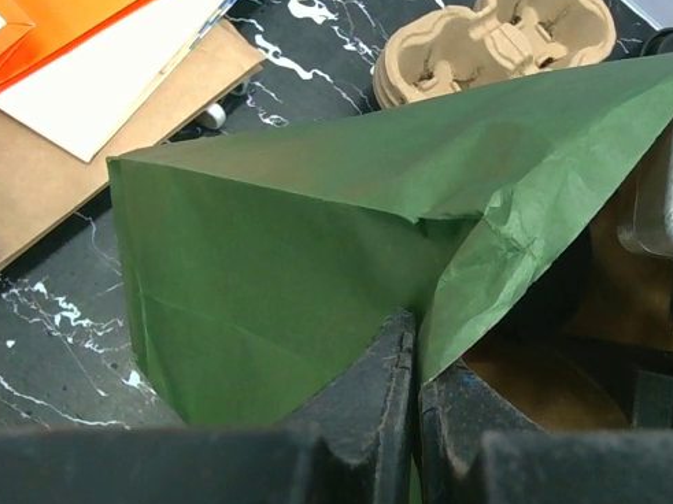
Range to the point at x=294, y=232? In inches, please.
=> 7 in
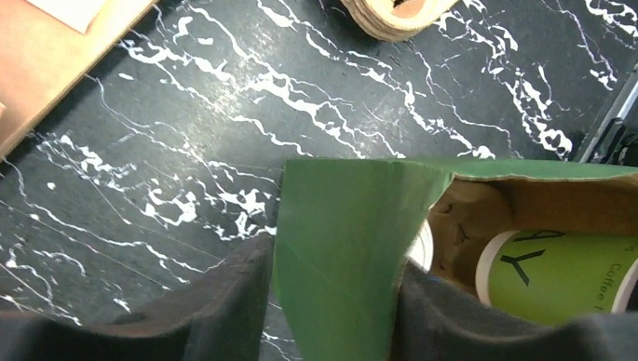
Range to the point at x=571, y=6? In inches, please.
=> 17 in
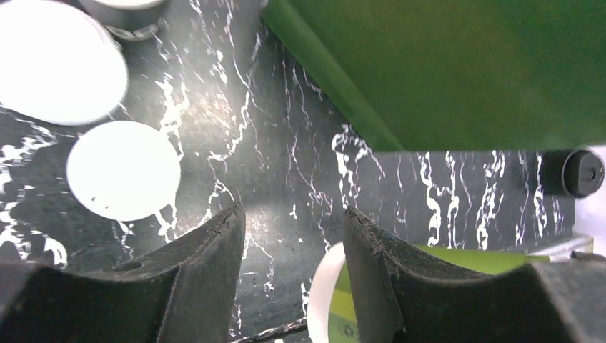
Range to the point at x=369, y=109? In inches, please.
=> 13 in
